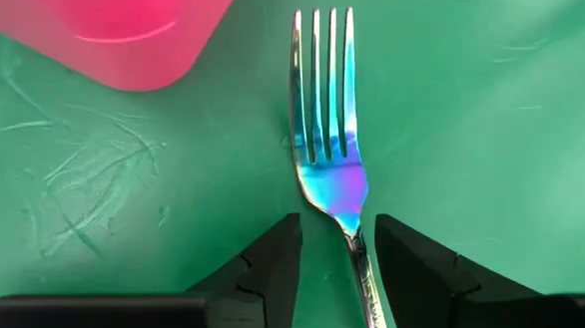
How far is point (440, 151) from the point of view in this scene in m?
0.113

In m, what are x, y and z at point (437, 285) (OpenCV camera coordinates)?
(0.029, 0.024, 0.062)

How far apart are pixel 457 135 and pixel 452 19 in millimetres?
46

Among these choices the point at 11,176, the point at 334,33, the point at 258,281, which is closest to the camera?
the point at 258,281

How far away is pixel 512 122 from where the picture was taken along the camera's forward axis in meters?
0.123

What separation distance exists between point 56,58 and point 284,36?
0.064 meters

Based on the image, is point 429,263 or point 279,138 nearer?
point 429,263

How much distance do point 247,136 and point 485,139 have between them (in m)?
0.090

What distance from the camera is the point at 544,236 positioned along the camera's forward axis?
119mm

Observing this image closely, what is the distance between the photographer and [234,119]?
0.310 feet

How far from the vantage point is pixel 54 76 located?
8.9 cm

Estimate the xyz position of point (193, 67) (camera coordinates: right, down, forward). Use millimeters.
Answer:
(-29, -28, 96)

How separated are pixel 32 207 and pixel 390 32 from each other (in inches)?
4.76

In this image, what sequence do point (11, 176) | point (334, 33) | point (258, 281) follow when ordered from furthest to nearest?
point (334, 33) > point (11, 176) > point (258, 281)

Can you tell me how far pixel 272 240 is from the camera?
8.3cm

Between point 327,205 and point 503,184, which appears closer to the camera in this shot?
point 327,205

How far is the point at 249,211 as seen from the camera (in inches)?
3.60

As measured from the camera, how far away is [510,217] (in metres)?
0.116

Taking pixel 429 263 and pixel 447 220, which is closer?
pixel 429 263

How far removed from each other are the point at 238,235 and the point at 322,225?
2.5 cm

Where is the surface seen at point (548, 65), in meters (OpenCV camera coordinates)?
(0.109, -0.042, 0.132)

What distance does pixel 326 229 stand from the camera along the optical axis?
96mm

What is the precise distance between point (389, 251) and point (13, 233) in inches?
3.77
